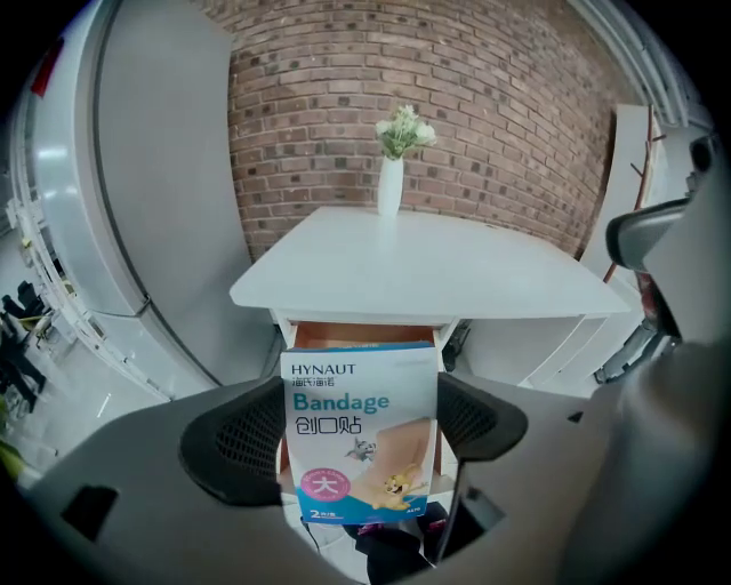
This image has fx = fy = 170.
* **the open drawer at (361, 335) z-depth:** 37.1 cm
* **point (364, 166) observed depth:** 57.1 cm
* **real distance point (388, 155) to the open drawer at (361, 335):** 49.4 cm
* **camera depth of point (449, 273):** 24.9 cm
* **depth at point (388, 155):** 41.7 cm
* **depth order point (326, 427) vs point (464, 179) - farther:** point (464, 179)
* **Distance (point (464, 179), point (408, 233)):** 49.5 cm
